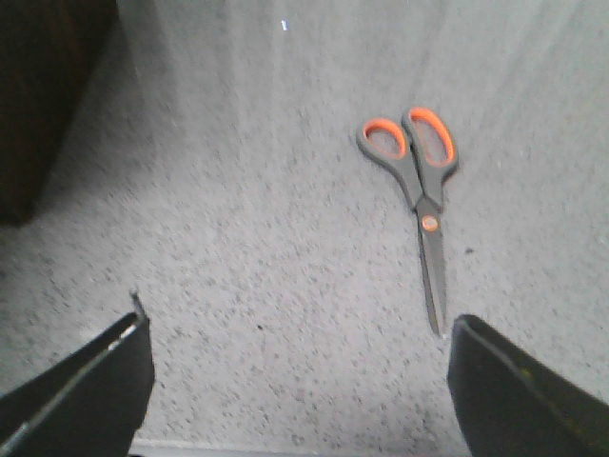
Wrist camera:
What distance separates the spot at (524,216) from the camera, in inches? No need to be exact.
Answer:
Estimated at 14 inches.
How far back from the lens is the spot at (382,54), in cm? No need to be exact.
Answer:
Close to 44 centimetres.
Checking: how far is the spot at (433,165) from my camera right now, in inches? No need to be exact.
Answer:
Maybe 14 inches.
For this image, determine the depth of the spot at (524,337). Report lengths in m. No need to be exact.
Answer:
About 0.29 metres.
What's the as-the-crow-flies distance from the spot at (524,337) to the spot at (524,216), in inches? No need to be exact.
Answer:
About 4 inches apart.
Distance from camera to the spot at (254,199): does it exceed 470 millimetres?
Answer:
No.
